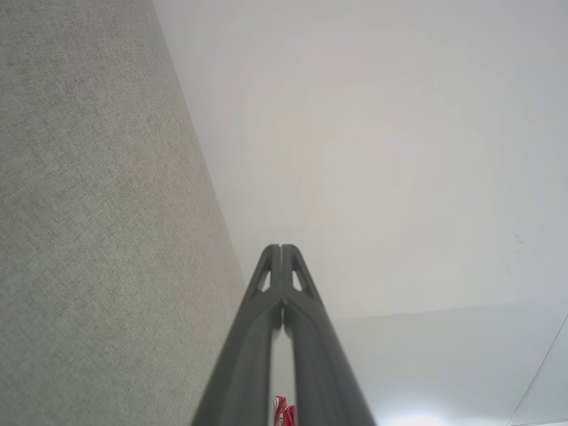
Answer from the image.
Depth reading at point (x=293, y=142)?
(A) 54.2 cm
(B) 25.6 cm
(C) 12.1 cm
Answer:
A
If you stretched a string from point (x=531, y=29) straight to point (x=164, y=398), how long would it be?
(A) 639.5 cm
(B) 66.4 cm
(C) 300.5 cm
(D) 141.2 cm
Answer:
B
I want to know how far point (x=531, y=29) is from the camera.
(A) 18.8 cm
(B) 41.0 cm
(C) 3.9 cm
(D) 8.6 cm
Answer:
B
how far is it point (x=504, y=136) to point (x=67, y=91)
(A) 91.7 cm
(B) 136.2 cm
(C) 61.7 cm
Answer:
C
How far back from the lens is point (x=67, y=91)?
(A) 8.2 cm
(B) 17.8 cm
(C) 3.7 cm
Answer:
B
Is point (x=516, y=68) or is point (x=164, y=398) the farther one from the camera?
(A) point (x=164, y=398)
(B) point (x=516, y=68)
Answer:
B
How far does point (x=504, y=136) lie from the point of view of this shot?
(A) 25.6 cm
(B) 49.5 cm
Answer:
B
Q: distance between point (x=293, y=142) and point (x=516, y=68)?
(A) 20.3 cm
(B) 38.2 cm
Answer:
B
